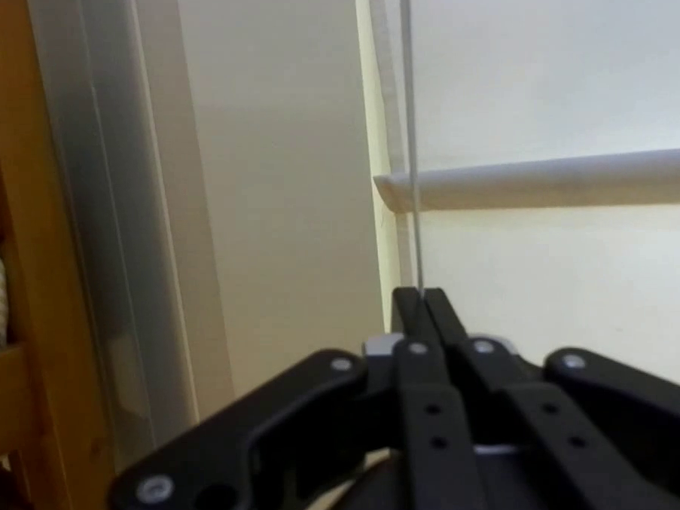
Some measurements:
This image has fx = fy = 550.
Prompt: Give an estimate of the distance between the spot at pixel column 557, row 251 and the wooden bunk bed post at pixel column 27, row 243. A rough figure will do.
Response: Around 14 in.

Prompt: How far is the spot at pixel column 164, row 342 from me, looking through this camera? A rough figure will do.
Response: It's about 18 in away.

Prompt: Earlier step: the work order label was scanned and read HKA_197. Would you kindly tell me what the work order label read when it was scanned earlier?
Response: The work order label read HKA_197.

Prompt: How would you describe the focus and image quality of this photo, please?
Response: The image is somewhat soft and grainy, with the gripper in the foreground slightly blurred.

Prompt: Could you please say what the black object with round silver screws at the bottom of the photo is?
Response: It is a robotic gripper with its jaws brought together.

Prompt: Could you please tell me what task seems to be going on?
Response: Gripping or pulling a thin cord

Prompt: Identify whichever of the wooden bunk bed post at pixel column 27, row 243 and the spot at pixel column 564, row 405 lies farther from the camera.
Response: It's the wooden bunk bed post at pixel column 27, row 243.

